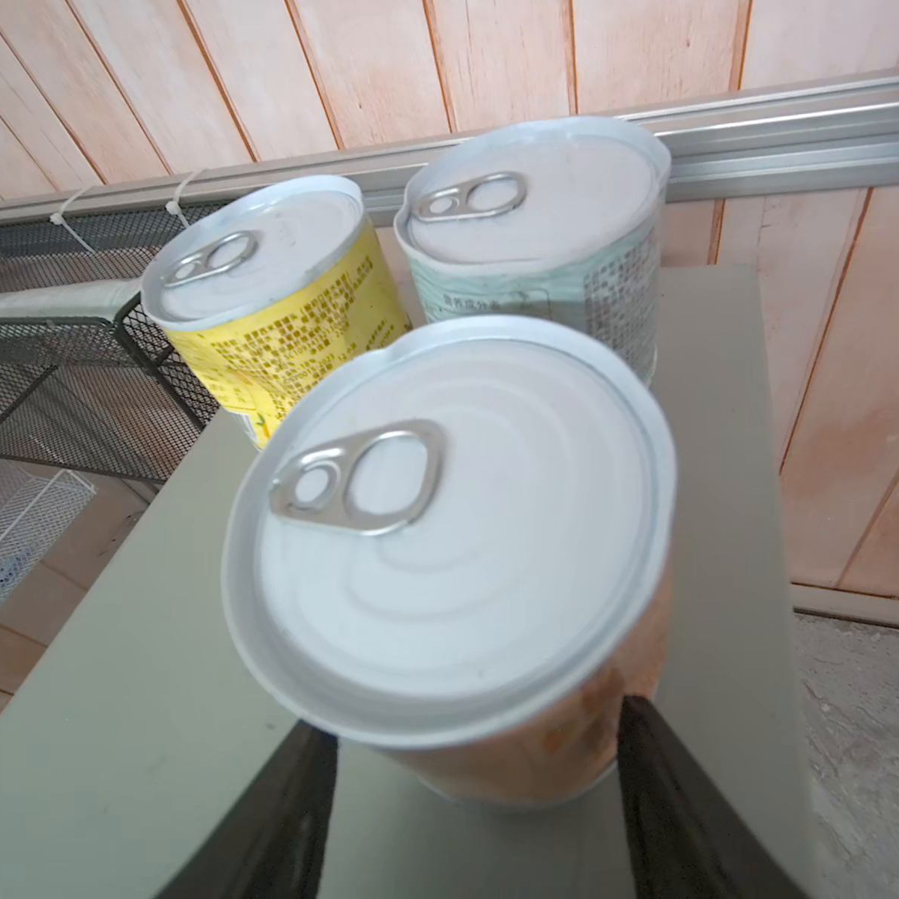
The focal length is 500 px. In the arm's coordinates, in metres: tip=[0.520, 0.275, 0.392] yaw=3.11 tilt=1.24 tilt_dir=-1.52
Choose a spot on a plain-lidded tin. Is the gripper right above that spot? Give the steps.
Plain-lidded tin: pixel (448, 585)
Where the gripper would land: (464, 728)
Error right in the picture ≈ 0.007 m, after correcting for the viewing angle (in raw pixels, the point is left of the landing spot)
Error up in the picture ≈ 0.007 m
Picture right, in the arm's axes = (cos(yaw), sin(yaw)) = (cos(3.11), sin(3.11)) = (-1.000, 0.032)
Picture up, in the arm's axes = (-sin(yaw), cos(yaw)) = (-0.032, -1.000)
Move = error right · picture right + error up · picture up = 0.007 · (-1.000, 0.032) + 0.007 · (-0.032, -1.000) = (-0.007, -0.007) m
New position = tip + move = (0.520, 0.275) + (-0.007, -0.007) = (0.513, 0.268) m
Length of the move = √((-0.007)² + (-0.007)²) = 0.010 m
Lined up (within 0.02 m)? 0.010 < 0.02, so yes
